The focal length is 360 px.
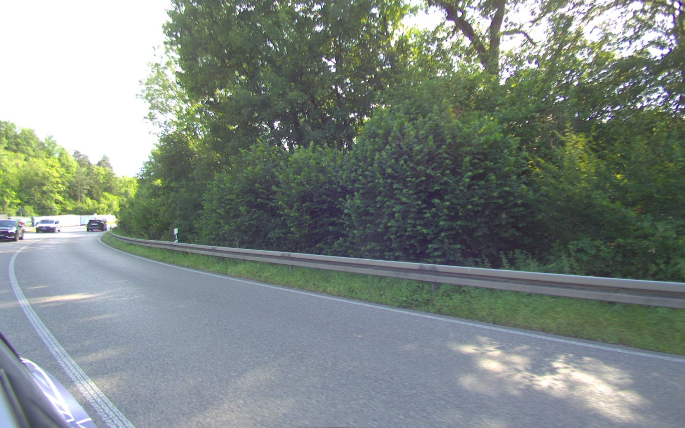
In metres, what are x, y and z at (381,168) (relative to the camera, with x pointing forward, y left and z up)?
(8.77, -1.10, 1.06)

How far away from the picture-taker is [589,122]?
11.4 m

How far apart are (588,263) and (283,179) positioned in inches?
342

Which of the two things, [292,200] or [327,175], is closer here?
[292,200]

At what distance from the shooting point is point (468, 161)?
939cm

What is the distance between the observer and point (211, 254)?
12.0 metres

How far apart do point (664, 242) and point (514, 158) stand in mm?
2905

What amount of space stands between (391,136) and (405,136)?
777 millimetres

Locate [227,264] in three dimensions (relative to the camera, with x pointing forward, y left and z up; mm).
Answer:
(11196, 3461, -1568)

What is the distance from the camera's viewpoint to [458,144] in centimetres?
830

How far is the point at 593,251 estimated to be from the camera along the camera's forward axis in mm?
6837

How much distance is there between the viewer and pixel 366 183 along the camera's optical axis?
908 cm

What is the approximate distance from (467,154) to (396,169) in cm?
166

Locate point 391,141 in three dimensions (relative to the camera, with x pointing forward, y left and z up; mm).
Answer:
(8964, -1368, 1743)

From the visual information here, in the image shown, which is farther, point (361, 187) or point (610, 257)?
point (361, 187)

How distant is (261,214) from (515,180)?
310 inches

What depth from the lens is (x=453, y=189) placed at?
8.00 meters

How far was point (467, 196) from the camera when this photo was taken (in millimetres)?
7817

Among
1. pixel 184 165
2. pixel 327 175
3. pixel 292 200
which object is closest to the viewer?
pixel 292 200

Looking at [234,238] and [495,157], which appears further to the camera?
[234,238]

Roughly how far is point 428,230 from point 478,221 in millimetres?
1183

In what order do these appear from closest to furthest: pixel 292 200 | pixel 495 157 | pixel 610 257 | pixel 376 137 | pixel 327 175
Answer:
pixel 610 257, pixel 495 157, pixel 376 137, pixel 292 200, pixel 327 175

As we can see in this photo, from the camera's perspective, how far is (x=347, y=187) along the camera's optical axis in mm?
10529
